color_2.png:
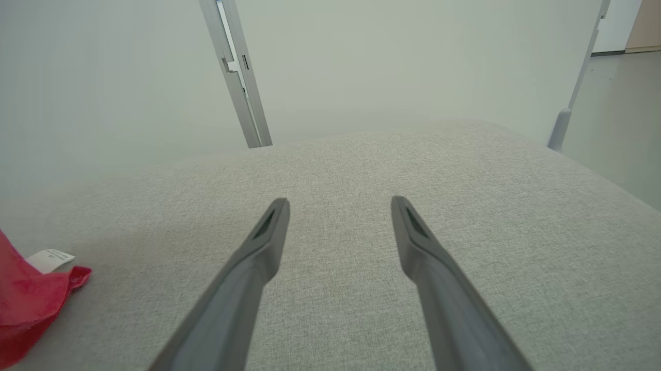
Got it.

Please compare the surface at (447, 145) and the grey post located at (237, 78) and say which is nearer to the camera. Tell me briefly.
The surface at (447, 145), I think.
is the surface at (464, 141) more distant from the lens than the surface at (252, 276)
yep
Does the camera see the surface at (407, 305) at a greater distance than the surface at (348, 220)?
nope
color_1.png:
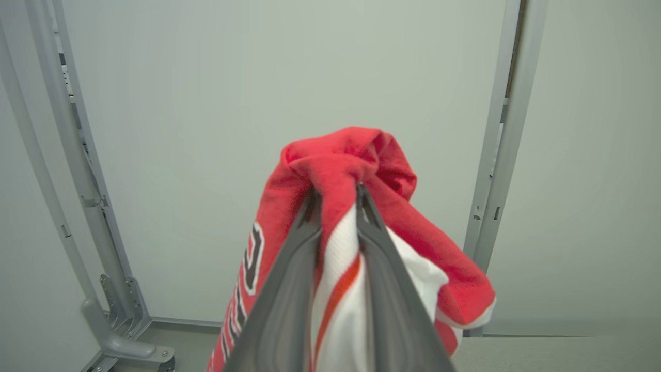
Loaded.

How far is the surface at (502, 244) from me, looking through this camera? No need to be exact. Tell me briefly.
Maybe 65 cm.
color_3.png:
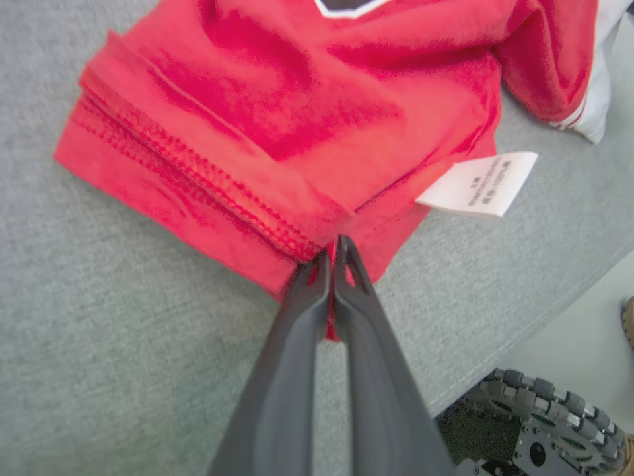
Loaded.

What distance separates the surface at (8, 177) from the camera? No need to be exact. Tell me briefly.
I'd say 9 cm.
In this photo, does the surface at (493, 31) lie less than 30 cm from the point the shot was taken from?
yep
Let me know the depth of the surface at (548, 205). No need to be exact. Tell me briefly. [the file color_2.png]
Close to 26 cm.
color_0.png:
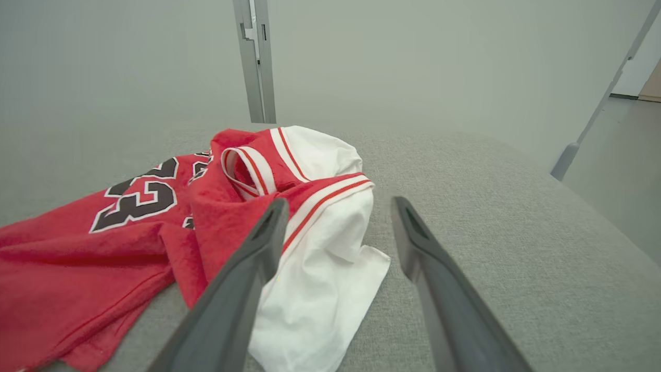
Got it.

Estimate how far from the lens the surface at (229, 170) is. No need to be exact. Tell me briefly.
Approximately 24 cm.
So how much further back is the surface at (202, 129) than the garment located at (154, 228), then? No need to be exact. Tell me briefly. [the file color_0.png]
That's about 23 cm.
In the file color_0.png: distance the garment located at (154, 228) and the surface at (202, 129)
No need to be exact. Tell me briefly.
It's about 27 cm.
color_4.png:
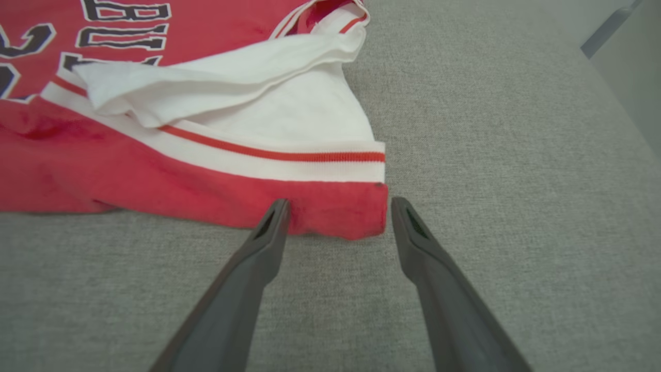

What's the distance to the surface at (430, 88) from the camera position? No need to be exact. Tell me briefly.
Its depth is about 17 cm.
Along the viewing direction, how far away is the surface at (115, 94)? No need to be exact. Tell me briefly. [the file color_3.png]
Its depth is about 9 cm.
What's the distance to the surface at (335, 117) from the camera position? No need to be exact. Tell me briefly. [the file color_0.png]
I'd say 76 cm.
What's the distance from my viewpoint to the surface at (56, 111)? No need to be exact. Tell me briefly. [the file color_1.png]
About 57 cm.
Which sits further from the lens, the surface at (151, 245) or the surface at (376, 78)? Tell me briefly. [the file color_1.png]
The more distant is the surface at (151, 245).
